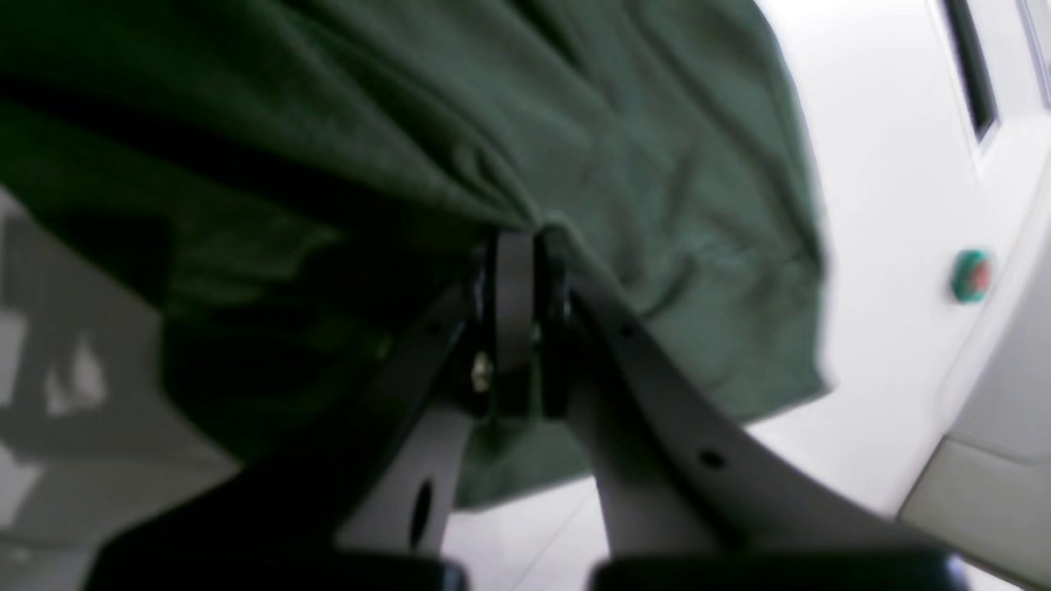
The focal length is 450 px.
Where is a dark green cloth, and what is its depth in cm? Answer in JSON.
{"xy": [323, 134], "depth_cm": 14.8}
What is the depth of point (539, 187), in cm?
19.9
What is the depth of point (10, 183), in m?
0.128
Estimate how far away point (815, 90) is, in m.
0.307
